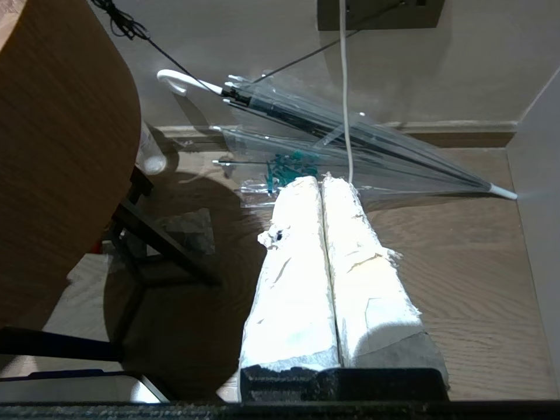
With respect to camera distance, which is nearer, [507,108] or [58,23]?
[58,23]

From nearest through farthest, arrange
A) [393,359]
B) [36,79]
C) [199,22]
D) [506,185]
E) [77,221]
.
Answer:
[393,359], [36,79], [77,221], [199,22], [506,185]

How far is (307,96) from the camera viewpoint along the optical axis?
2.229 ft

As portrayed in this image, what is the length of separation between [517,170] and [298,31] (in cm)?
51.8

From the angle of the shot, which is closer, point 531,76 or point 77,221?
point 77,221

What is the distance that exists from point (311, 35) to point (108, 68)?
13.52 inches

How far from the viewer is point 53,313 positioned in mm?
747

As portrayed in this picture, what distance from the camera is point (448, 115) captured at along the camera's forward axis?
28.95 inches

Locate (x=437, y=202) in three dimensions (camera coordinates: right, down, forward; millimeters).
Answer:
(320, -14, 757)

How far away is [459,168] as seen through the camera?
720mm

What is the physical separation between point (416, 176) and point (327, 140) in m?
0.192

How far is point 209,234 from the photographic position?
30.53 inches

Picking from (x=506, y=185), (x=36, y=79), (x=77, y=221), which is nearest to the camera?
(x=36, y=79)

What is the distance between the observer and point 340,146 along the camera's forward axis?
70.5 cm

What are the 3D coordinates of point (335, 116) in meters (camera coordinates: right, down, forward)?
(0.100, -0.169, 0.686)

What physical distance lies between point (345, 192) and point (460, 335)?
2.233 ft

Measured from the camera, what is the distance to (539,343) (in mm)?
653

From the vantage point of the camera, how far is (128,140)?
13.61 inches

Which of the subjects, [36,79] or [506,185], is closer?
[36,79]

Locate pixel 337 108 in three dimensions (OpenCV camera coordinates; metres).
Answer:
(0.106, -0.187, 0.695)

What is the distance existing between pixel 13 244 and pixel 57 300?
0.588 metres

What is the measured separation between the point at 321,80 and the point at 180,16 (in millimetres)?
249

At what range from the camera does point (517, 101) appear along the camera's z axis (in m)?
0.675
